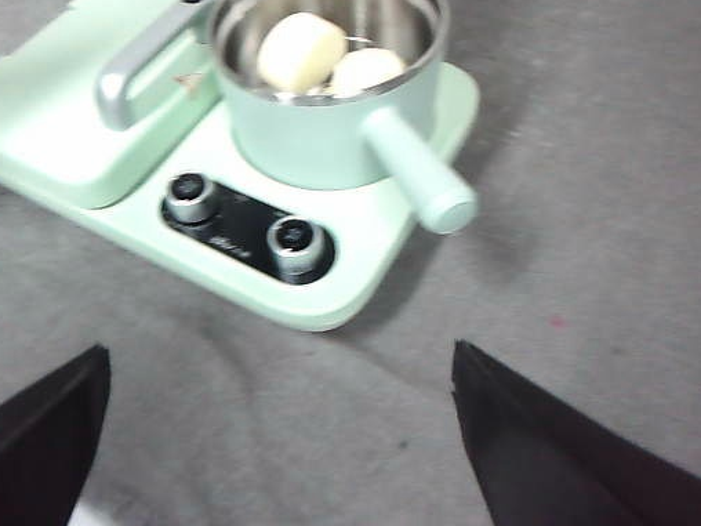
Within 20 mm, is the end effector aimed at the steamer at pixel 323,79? no
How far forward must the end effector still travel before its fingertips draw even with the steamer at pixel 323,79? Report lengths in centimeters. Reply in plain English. For the fingertips to be even with the steamer at pixel 323,79, the arm must advance 33.7 cm.
